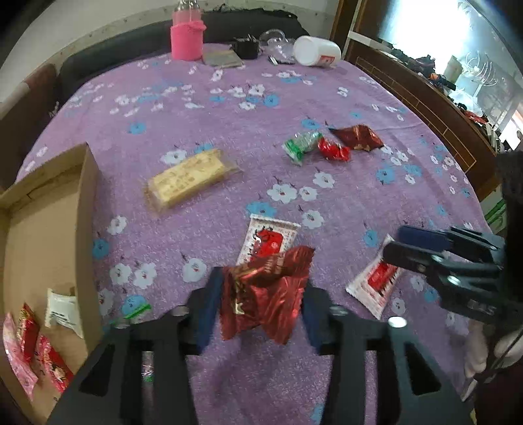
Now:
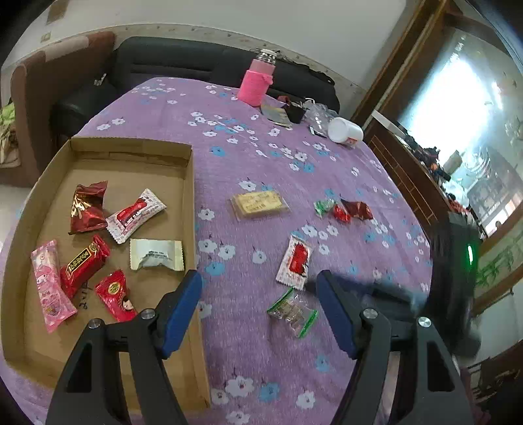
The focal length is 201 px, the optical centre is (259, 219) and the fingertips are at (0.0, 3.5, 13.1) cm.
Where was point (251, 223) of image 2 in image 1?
[177, 215]
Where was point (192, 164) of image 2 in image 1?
[91, 166]
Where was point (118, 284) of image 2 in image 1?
[46, 350]
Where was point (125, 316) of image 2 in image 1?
[60, 383]
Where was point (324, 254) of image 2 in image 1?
[315, 228]
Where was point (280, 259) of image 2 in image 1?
[231, 263]
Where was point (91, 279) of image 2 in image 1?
[37, 345]
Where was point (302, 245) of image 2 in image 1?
[270, 228]
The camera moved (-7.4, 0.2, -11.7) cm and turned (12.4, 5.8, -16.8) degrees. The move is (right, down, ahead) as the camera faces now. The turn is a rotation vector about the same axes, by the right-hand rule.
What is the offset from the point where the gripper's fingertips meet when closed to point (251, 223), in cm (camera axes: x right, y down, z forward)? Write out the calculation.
Match in image 1: (177, 215)
Lens distortion: small
Without the rotation = (177, 215) rotated by (-12.4, -5.8, 16.8) degrees = (150, 231)
Disparity in x = 150 - 251 = -101 px
Pixels from centre = 150 - 259 = -109 px
Depth = (focal length * move right - pixels from centre * move ahead) / disparity = (201 * (-7.4) - (-109) * (-11.7)) / (-101) = (-1487.4 - 1275.3) / (-101) = -2762.7 / (-101) = 27.4 cm
Right of the camera = (x - centre x) * depth / focal length = (251 - 259) * 27.4 / 201 = -1.1 cm
Down from the camera = (y - centre y) * depth / focal length = (223 - 219) * 27.4 / 201 = 0.5 cm
Offset = (right, down, depth) - fingertips = (-1.1, 0.5, 27.4) - (0.0, 3.5, 13.1) = (-1.1, -3.0, 14.3) cm
If I closed now, would that point be between the fingertips? no
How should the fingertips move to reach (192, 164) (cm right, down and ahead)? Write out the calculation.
Match in image 1: (91, 166)
Lens distortion: too large to triangulate
Depth ~ 24.2 cm
Right of the camera ~ -8.6 cm
Down from the camera ~ -7.1 cm
Offset = (right, down, depth) - fingertips = (-8.6, -7.1, 24.2) - (0.0, 3.5, 13.1) = (-8.6, -10.6, 11.1) cm
If I closed now, would that point be between the fingertips? no
